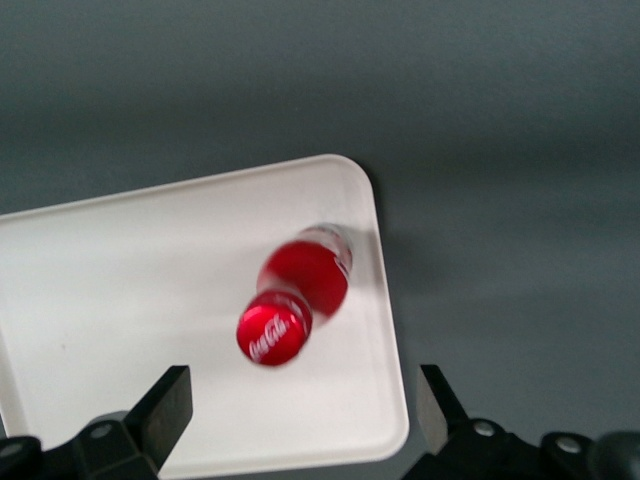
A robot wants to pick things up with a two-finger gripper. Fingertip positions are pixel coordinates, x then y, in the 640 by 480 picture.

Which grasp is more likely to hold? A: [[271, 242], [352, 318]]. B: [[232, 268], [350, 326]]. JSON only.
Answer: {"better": "B", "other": "slips"}

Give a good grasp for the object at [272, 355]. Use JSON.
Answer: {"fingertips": [[246, 271], [338, 320]]}

